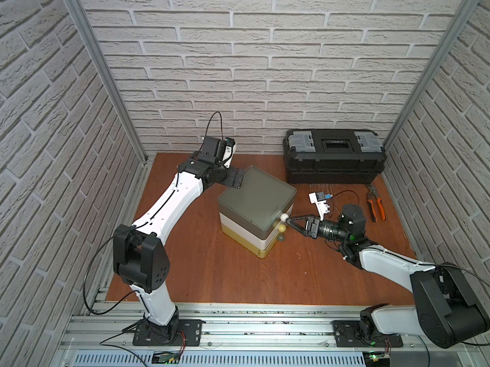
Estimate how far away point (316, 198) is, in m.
0.774
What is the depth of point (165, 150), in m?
1.241
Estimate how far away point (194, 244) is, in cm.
95.0
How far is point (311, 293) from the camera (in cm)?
83.3
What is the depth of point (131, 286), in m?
0.520
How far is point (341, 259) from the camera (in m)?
0.906
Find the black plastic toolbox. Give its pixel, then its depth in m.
(351, 144), 1.043 m
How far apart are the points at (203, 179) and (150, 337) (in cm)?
53.1
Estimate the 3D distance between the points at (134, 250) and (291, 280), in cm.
55.8
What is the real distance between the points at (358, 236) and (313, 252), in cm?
26.5
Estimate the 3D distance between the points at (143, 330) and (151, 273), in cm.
42.8
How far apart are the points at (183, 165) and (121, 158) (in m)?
0.611
